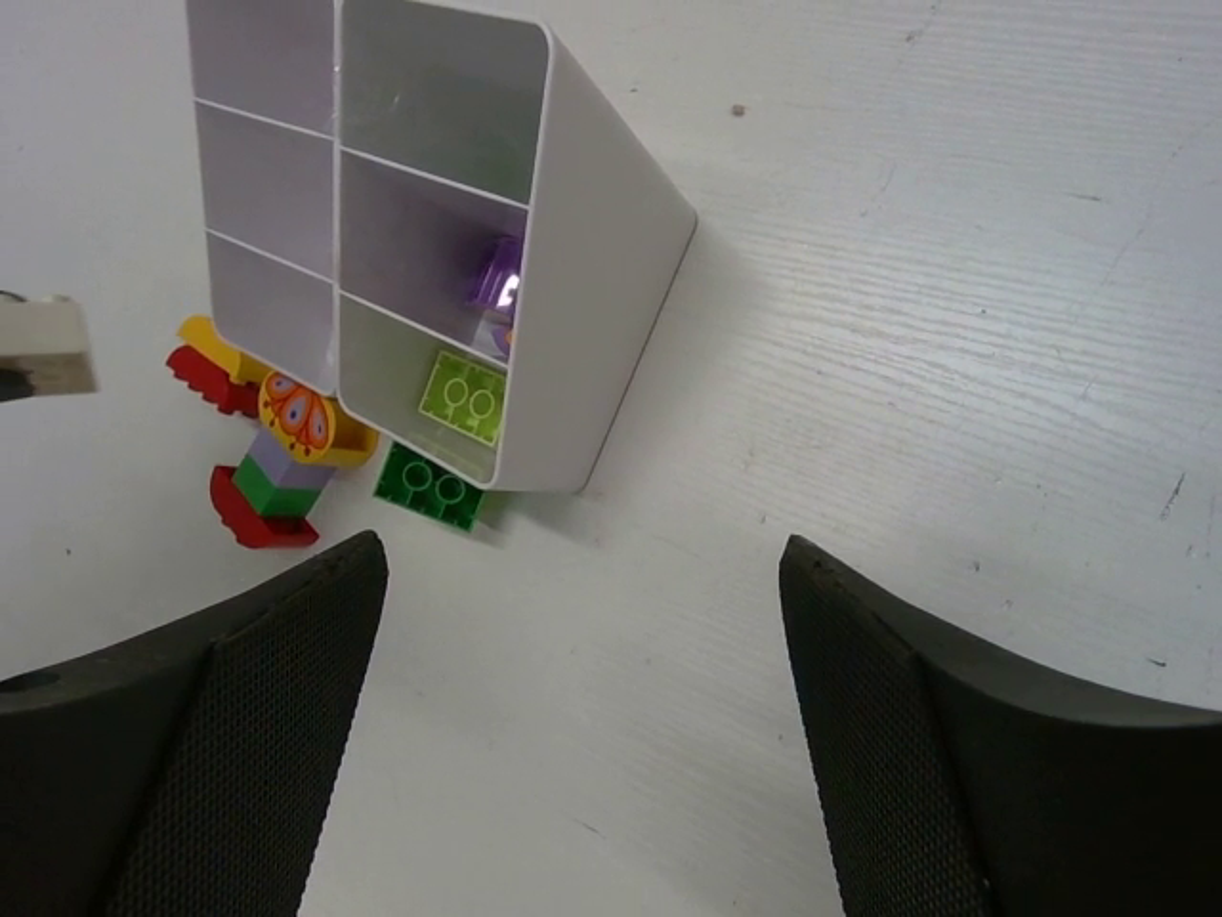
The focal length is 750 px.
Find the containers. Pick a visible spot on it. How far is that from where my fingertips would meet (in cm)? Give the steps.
Where the fingertips would meet: pixel (579, 553), depth ≈ 14.9 cm
Containers: pixel (592, 287), depth ≈ 28.3 cm
Ahead = object depth - fingertip depth = 28.3 - 14.9 = 13.4 cm
Right of the fingertips ≈ -0.1 cm
Down from the fingertips ≈ -8.5 cm
Straight-line distance = √(ahead² + right² + down²) = √(13.4² + (-0.1)² + (-8.5)²) = 15.9 cm
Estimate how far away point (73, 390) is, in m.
0.280
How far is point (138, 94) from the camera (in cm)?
53.2
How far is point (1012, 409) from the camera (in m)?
0.273
